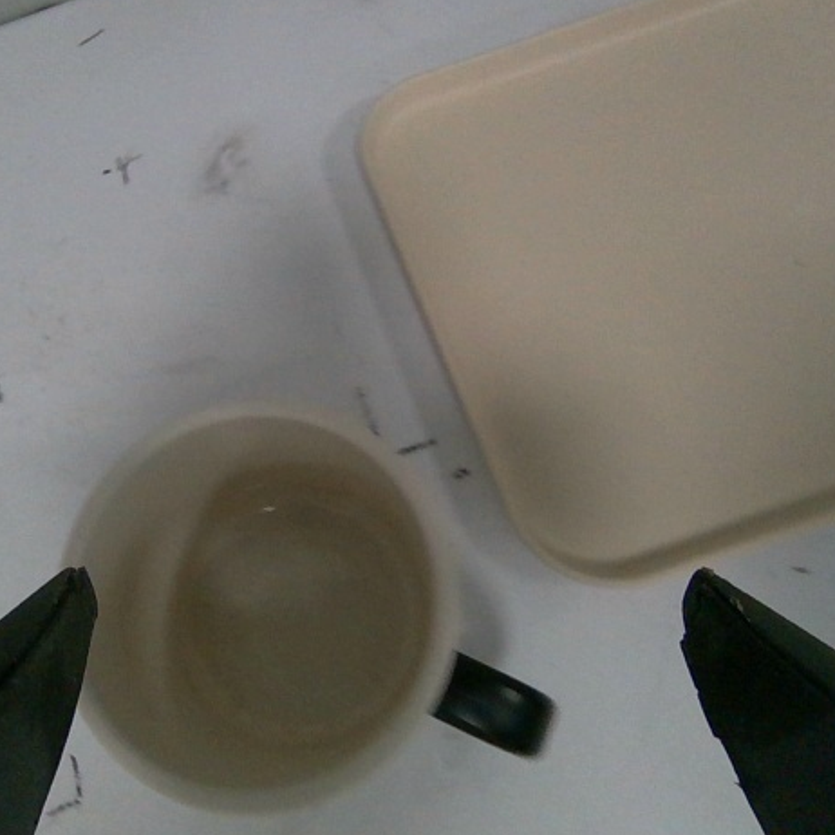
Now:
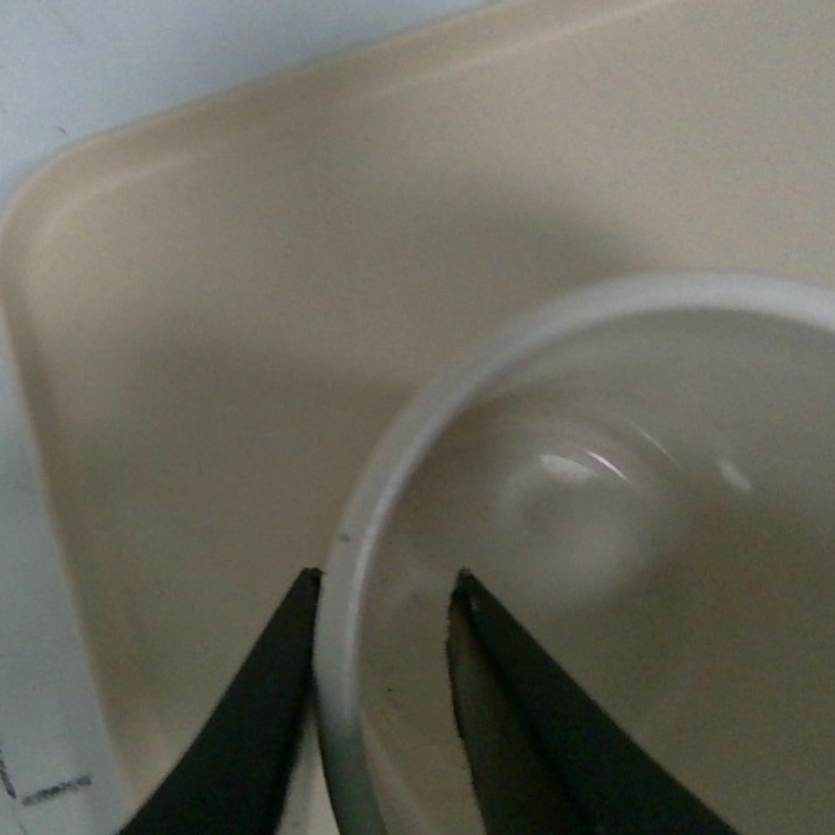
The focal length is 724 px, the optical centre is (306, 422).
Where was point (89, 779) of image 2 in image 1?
[437, 442]
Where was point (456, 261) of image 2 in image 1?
[647, 142]
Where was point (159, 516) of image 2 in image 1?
[468, 290]
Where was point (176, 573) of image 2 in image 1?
[482, 322]
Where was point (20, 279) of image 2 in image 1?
[368, 161]
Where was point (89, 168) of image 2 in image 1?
[408, 98]
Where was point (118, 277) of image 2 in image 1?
[429, 159]
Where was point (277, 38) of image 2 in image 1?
[517, 25]
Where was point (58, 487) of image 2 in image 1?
[402, 275]
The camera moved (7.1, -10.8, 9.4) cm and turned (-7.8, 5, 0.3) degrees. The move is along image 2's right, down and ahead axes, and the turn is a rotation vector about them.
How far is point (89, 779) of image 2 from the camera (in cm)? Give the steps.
Same point in image 1: (437, 442)
Lens distortion: small
Corrected for the turn = (437, 442) rotated by (7.8, -5, -0.3) degrees = (373, 343)
Disparity in y = 343 − 779 = -436 px
Pixels from centre = 343 − 422 = -79 px
Depth = (focal length × move down − pixels from centre × move ahead) / disparity = (724 × (-10.8) − (-79) × 9.4) / (-436) = (-7819.2 − (-742.6)) / (-436) = -7076.6 / (-436) = 16.2 cm
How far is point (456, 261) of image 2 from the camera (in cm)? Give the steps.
Same point in image 1: (647, 142)
Lens distortion: small
Corrected for the turn = (647, 142) rotated by (7.8, -5, -0.3) degrees = (590, 33)
Disparity in y = 33 − 261 = -228 px
Pixels from centre = 33 − 422 = -389 px
Depth = (focal length × move down − pixels from centre × move ahead) / disparity = (724 × (-10.8) − (-389) × 9.4) / (-228) = (-7819.2 − (-3656.6)) / (-228) = -4162.6 / (-228) = 18.3 cm
